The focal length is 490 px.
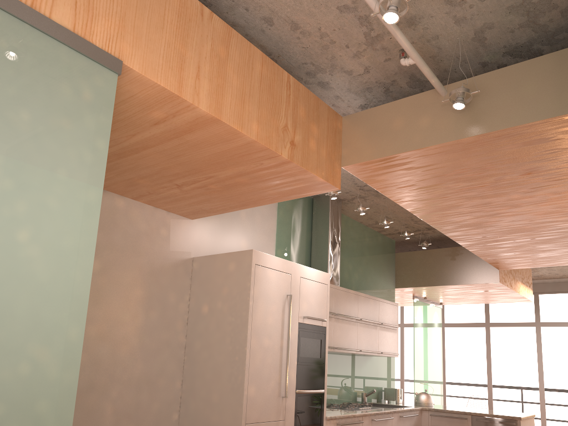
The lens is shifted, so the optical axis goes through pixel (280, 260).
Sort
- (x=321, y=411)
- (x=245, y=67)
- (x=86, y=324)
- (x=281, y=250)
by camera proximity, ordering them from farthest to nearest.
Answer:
1. (x=281, y=250)
2. (x=321, y=411)
3. (x=86, y=324)
4. (x=245, y=67)

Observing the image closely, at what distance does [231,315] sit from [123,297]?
2.84 ft

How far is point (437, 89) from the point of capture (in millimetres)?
3104

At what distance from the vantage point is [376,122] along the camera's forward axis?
136 inches

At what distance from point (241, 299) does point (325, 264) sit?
1.95 meters

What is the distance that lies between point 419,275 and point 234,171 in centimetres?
498

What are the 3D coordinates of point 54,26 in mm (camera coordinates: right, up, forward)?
(-871, 902, 1885)

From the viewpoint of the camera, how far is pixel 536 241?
5.28 m

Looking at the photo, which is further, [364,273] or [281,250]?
[364,273]

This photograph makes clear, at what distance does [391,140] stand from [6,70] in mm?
2373

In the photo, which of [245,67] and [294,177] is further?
[294,177]

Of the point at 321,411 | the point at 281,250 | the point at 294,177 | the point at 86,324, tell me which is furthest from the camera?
the point at 281,250

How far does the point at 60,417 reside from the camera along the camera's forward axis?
5.84 feet

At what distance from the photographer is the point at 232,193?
3.74m

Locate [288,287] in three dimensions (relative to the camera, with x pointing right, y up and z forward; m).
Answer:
(0.07, -0.24, 4.36)

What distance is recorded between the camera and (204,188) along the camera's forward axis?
3658 mm

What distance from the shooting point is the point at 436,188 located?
154 inches

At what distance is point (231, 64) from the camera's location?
2.70m

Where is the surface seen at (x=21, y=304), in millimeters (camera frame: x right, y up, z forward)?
(-902, -154, 1708)

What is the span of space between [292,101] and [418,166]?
1031mm

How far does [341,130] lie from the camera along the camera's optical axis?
3.63 meters

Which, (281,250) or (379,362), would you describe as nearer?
(281,250)

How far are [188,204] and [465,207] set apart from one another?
2.40 m
